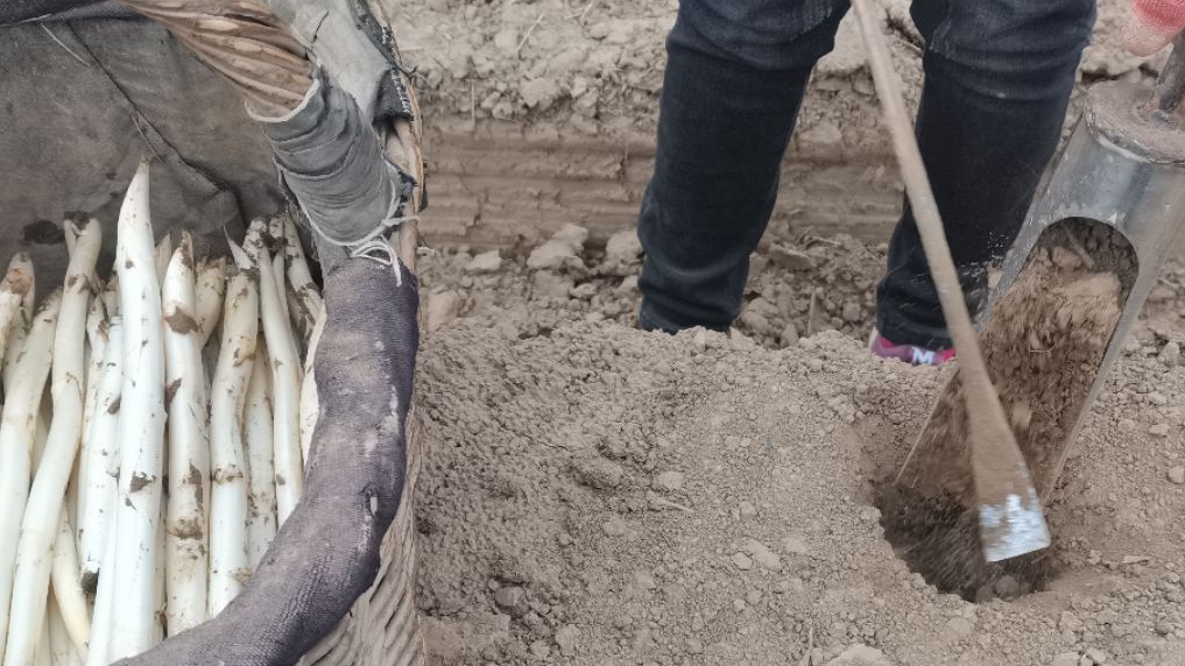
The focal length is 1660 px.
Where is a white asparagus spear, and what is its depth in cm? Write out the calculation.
Position in the image: (136, 429)
Endpoints: (132, 654), (145, 160)
Size in the image = √((145 − 132)² + (654 − 160)²) = 494 px
Actual size ≈ 24.7 cm
Distance = focal length × actual size ÷ size in the image = 1660 × 24.7 ÷ 494 = 83.0 cm
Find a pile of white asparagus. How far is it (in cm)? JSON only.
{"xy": [54, 477], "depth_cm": 84.1}
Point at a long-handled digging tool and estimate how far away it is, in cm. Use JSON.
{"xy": [984, 411], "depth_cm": 79.3}
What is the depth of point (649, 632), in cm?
91.7
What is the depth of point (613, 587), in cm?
93.5
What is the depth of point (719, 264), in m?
1.103
